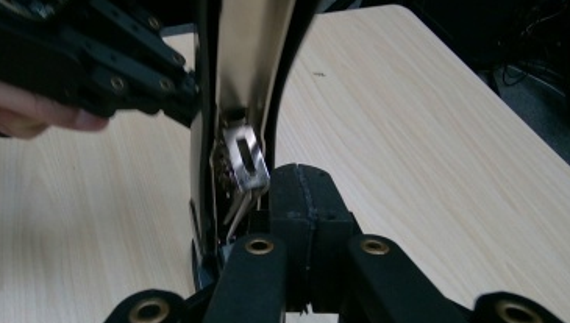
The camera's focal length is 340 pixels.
| less depth (the surface at (475, 95) vs the metal clip near (244, 161)) | the metal clip near (244, 161) |
| the surface at (567, 172) range from camera | 0.399 metres |
| the surface at (2, 175) z distance from camera | 0.270 metres |
